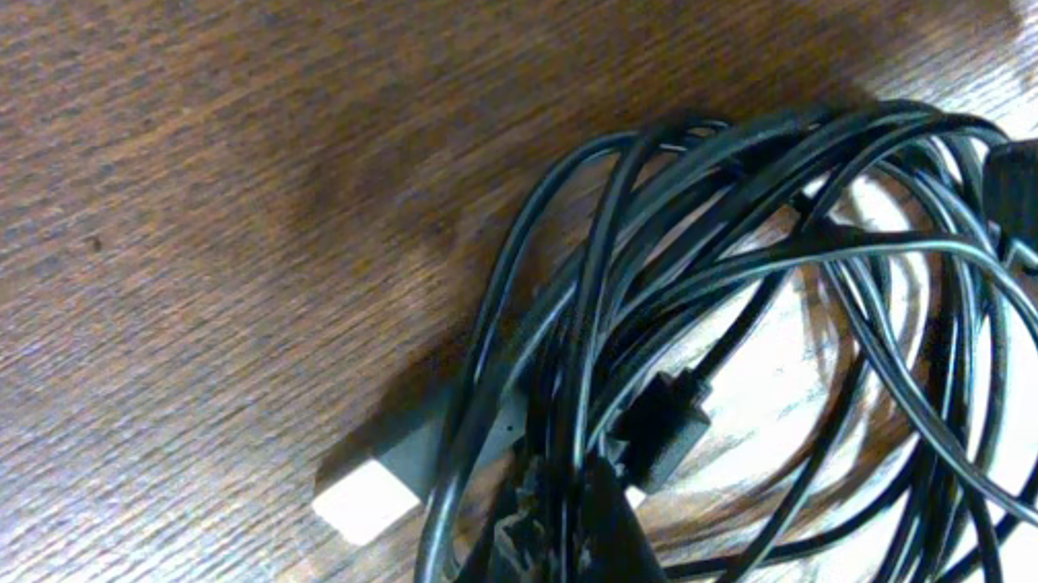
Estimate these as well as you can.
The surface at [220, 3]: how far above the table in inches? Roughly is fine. 0 inches
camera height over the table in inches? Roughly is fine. 4 inches
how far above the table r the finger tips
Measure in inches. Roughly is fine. 1 inch
